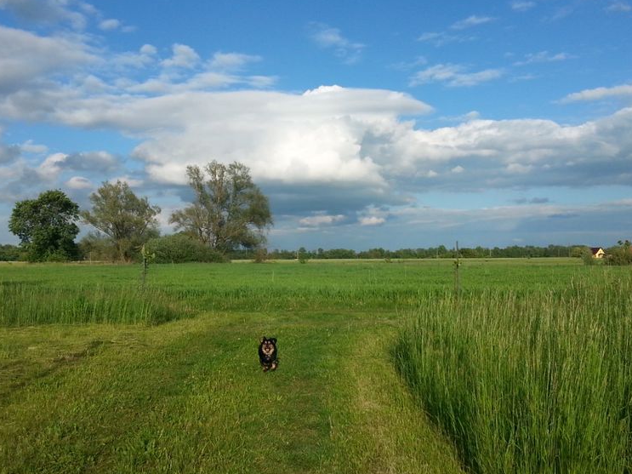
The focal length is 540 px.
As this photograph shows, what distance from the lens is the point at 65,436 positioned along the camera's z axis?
5.59 meters

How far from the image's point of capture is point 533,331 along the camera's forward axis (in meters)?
6.50

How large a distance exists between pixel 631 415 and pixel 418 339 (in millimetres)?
3895

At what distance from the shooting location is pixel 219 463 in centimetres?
495

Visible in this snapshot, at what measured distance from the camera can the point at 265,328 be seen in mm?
14426

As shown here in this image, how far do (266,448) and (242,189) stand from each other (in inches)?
2677

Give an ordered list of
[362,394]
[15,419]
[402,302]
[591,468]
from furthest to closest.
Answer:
[402,302] → [362,394] → [15,419] → [591,468]

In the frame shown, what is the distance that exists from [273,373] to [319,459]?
3.69 metres

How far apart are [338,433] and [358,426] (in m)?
0.32

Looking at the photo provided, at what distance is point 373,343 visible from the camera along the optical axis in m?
11.5

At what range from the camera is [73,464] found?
4.87 m

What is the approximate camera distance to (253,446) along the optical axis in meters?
5.46

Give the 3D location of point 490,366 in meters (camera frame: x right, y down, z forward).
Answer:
(1.72, 1.27, 5.36)

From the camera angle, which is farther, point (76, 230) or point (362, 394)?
point (76, 230)

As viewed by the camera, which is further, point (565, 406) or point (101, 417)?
point (101, 417)

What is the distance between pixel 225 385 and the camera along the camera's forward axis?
25.9 ft

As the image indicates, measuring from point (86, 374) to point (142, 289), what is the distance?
8625 millimetres

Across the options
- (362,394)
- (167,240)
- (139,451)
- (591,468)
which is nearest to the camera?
(591,468)

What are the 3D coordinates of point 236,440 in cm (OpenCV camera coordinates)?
(-80, 207, 557)

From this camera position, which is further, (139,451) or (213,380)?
(213,380)

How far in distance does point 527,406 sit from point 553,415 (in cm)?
21

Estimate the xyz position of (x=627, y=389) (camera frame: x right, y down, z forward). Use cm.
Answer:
(287, 141, 502)

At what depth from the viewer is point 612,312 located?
24.5 feet
